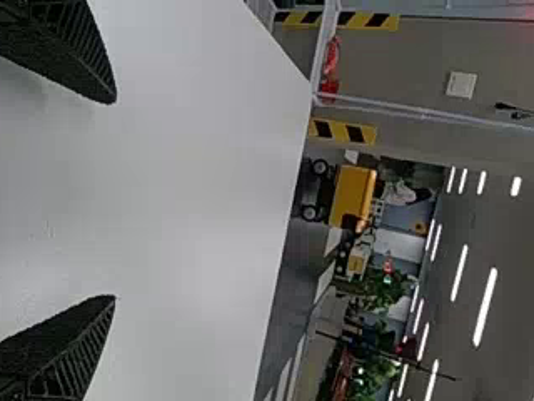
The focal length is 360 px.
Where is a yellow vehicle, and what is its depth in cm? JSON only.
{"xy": [339, 208], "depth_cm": 410.0}
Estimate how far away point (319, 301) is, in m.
7.027
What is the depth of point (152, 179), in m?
0.256
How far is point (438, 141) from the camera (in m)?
1.924
